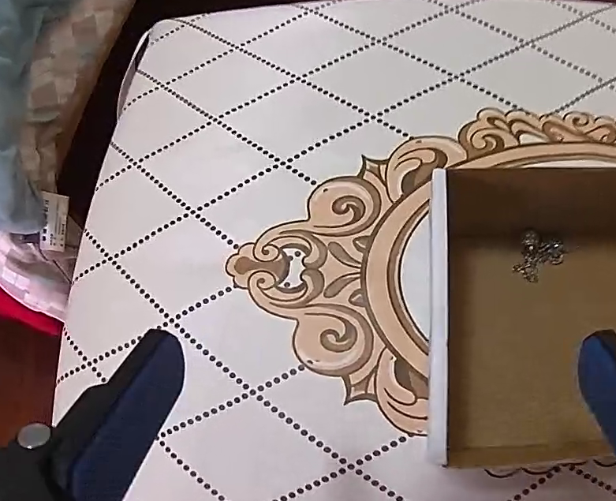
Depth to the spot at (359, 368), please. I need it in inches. Around 9.5 in.
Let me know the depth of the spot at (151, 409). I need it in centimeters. Depth: 10.2 cm.
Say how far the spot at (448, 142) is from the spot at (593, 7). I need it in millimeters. 182 mm
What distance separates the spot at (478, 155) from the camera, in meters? 0.269 m or so.
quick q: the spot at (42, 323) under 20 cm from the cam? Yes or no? No.
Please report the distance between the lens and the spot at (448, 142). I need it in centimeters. 27.5 cm, roughly.
